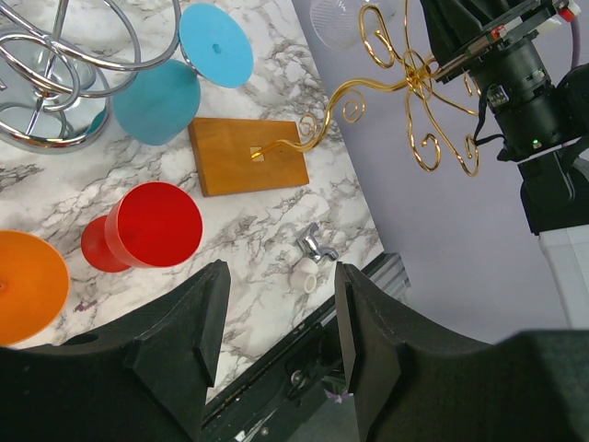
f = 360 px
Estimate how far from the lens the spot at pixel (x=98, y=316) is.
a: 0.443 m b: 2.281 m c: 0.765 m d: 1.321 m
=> a
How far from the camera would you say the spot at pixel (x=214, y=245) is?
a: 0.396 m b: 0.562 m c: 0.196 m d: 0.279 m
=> b
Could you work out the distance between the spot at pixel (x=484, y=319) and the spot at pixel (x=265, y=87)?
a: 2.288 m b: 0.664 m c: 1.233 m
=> b
